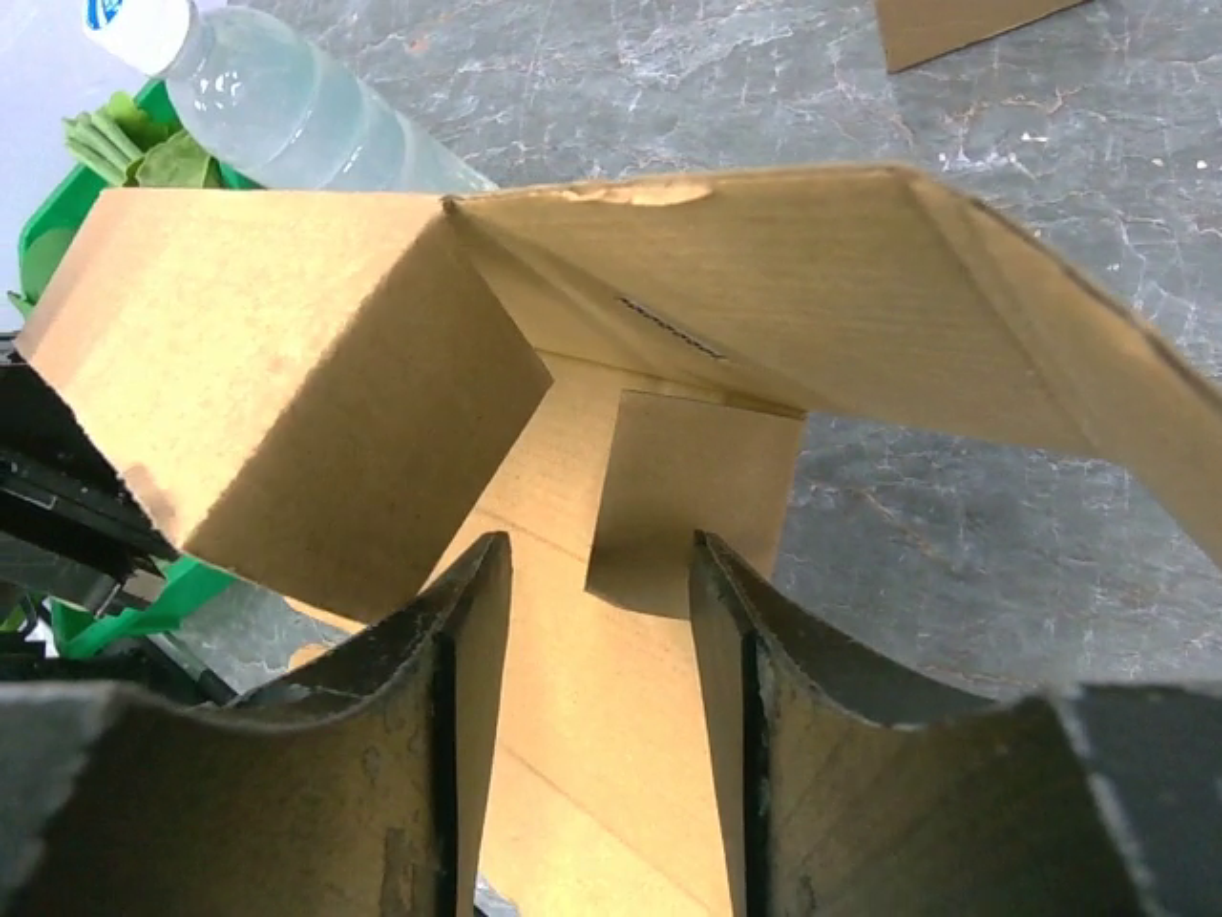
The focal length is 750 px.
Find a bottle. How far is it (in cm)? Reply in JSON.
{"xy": [264, 100], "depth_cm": 29.1}
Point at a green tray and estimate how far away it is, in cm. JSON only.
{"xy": [193, 581], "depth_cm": 45.9}
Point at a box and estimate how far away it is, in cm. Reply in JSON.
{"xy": [312, 392], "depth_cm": 8.7}
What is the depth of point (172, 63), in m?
0.271
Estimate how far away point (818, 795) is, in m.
0.064
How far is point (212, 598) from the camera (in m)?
0.499
